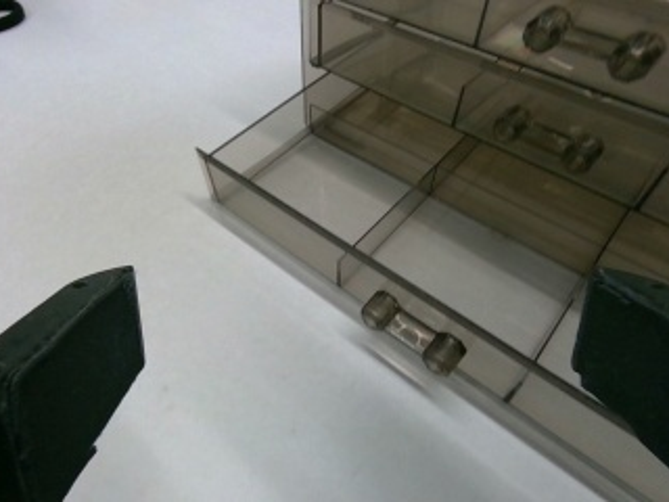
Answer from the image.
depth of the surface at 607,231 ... 0.168 meters
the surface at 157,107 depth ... 0.258 meters
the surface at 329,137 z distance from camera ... 0.232 meters
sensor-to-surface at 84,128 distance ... 0.244 meters
